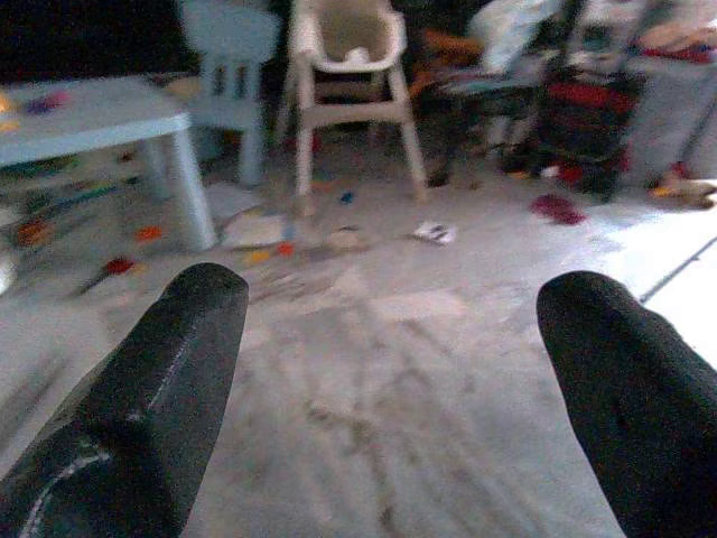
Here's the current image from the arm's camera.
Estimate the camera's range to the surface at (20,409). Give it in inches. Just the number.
37.5
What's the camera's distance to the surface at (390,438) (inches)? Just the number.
38.0
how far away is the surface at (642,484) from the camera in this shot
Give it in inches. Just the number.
2.7
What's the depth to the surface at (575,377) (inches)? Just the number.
3.5
